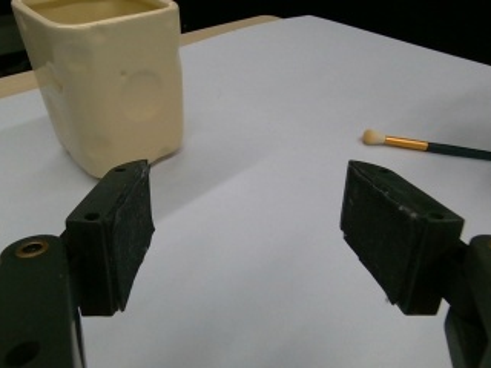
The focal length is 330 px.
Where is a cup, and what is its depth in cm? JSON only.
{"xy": [102, 43], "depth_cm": 17.8}
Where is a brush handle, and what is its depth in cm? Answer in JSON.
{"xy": [441, 149], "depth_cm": 28.3}
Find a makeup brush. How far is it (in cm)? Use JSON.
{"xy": [375, 138], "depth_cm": 28.8}
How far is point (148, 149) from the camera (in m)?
0.241
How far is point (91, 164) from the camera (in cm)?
22.7
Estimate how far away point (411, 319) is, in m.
0.173
